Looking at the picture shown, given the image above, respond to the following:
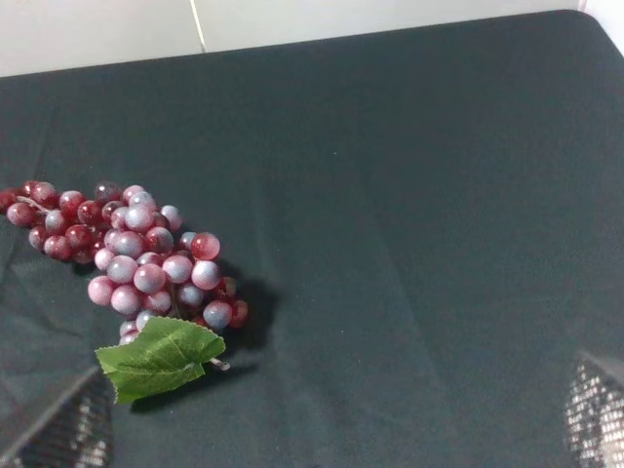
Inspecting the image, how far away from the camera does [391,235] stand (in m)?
0.464

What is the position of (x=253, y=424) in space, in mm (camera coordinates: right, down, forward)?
(-38, 119, 374)

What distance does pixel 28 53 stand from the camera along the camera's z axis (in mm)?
638

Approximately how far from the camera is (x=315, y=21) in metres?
0.636

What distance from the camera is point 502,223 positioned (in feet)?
1.521

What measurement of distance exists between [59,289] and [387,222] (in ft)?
0.842

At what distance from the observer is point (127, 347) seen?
1.208ft

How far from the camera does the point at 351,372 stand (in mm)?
392

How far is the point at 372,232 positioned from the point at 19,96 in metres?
0.407

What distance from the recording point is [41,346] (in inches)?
16.64

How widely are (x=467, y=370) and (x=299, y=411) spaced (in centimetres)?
11.2

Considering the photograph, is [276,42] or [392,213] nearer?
[392,213]

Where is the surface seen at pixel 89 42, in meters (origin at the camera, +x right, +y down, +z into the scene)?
(-0.238, -0.204, 0.635)

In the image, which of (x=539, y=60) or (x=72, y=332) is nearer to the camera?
(x=72, y=332)

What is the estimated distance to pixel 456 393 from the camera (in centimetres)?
37.9

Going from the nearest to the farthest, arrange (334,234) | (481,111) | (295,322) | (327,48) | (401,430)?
1. (401,430)
2. (295,322)
3. (334,234)
4. (481,111)
5. (327,48)

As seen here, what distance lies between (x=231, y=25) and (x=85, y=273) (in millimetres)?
315

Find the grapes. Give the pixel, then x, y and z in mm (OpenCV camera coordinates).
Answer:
[137,257], at (-120, 16, 405)
